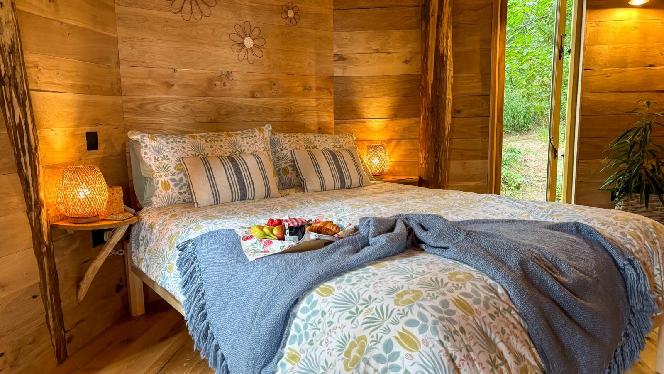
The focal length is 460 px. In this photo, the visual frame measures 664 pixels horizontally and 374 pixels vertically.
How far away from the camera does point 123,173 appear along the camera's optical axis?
2.74m

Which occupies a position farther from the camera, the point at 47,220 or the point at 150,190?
the point at 150,190

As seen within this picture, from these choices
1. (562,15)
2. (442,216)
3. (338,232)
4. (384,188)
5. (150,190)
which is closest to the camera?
(338,232)

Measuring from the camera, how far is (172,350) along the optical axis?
2254 mm

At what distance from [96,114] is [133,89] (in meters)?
0.34

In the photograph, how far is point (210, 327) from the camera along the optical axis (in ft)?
5.13

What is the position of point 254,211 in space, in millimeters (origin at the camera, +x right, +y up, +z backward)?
(-390, -122, -2305)

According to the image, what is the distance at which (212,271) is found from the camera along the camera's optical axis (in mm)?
1645

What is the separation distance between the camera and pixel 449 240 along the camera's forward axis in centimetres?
150

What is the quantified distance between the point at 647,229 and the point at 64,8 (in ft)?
9.33

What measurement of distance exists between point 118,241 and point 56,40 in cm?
109

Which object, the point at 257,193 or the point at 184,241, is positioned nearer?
the point at 184,241

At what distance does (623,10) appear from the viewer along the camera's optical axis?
12.0 ft

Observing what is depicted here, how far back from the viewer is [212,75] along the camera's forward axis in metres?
3.07

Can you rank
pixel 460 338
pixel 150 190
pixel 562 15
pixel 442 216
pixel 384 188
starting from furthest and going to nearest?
pixel 562 15 > pixel 384 188 > pixel 150 190 > pixel 442 216 > pixel 460 338

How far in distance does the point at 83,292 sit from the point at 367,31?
8.90 ft

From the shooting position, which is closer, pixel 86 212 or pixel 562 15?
pixel 86 212

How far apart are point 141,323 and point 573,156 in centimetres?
355

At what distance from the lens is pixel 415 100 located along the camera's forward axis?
377 cm

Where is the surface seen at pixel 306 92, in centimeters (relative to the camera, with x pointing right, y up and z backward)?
(-20, 73, -356)

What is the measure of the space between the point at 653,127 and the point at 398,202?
2.65m

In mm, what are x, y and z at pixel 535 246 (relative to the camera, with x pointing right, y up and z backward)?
(679, -197, -1532)

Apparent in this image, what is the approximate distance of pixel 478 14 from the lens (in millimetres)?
3666
